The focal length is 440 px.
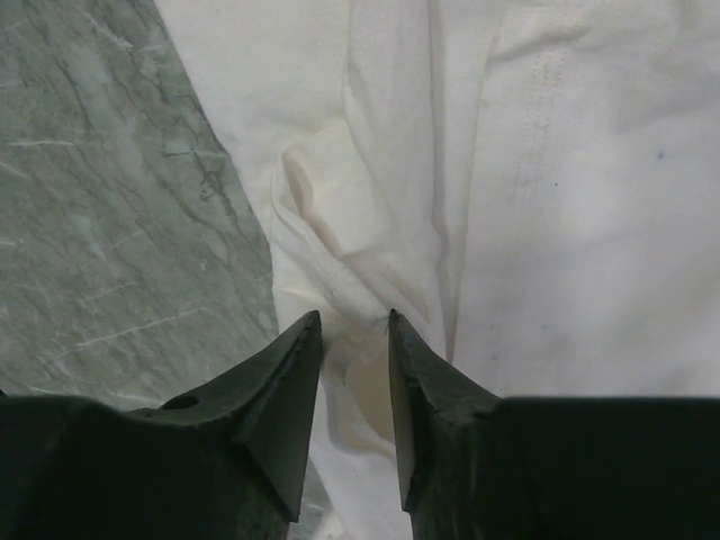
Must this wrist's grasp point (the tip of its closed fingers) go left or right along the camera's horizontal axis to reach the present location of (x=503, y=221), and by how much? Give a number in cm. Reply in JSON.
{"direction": "right", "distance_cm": 5.3}

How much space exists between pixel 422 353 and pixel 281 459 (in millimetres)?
39

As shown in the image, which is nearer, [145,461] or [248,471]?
[145,461]

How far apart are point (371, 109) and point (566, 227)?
0.263 ft

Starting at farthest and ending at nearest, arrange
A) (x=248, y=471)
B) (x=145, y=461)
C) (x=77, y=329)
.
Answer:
(x=77, y=329) → (x=248, y=471) → (x=145, y=461)

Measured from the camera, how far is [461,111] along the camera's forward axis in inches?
5.65

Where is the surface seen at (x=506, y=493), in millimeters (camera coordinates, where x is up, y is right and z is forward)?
(-18, 11, 35)

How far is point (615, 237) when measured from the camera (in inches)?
6.06

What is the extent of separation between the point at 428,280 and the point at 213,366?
128 millimetres

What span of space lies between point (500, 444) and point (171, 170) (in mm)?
172

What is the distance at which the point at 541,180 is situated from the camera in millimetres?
149

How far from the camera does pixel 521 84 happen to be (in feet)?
0.45

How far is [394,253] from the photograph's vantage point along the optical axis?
0.488 ft

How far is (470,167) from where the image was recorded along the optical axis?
15.1cm

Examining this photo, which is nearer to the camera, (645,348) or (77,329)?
(645,348)

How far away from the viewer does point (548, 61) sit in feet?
0.43

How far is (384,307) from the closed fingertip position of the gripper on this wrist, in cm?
1.2

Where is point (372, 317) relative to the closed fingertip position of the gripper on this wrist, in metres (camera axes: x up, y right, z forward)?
(0.001, 0.007, 0.003)

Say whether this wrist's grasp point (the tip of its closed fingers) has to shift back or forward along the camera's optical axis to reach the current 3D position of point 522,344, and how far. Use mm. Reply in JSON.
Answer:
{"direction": "forward", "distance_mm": 32}

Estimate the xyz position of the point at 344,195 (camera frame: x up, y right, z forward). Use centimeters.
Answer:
(2.4, -0.8, 14.6)

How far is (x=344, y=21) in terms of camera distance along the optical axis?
137 mm

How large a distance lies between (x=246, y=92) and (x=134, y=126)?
0.05 metres

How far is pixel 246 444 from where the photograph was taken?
6.6 centimetres

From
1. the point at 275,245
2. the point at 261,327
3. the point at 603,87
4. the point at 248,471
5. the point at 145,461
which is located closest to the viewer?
the point at 145,461

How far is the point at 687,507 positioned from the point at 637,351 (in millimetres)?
169

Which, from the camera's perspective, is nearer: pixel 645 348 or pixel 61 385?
pixel 645 348

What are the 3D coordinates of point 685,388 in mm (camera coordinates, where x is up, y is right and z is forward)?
(-48, 126, 174)
